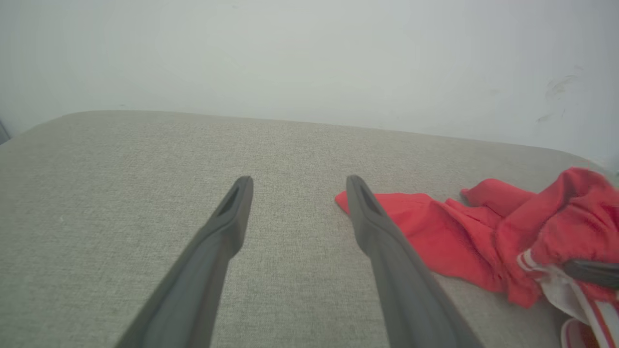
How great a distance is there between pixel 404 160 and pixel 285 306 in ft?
0.840

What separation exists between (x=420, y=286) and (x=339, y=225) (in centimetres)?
16.4

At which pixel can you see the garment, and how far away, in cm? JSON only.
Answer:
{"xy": [483, 227], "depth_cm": 18.6}

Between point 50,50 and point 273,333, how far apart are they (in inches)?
27.83

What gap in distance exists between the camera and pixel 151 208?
0.691 ft

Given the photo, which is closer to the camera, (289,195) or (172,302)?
(172,302)

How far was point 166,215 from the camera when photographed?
205mm

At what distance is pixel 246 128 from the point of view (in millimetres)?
382

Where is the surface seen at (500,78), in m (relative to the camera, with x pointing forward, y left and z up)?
(0.566, -0.483, 0.220)

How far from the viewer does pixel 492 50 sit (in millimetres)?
529

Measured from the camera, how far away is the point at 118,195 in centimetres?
21.8

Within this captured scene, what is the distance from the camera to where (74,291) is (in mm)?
148

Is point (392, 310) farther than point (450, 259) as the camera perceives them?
No

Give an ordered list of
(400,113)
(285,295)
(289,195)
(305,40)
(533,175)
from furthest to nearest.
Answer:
(400,113) → (305,40) → (533,175) → (289,195) → (285,295)

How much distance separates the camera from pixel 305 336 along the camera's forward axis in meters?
0.148

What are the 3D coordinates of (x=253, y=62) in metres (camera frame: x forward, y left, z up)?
(0.510, 0.118, 0.226)

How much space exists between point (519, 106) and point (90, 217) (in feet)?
2.925

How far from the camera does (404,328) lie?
55 mm
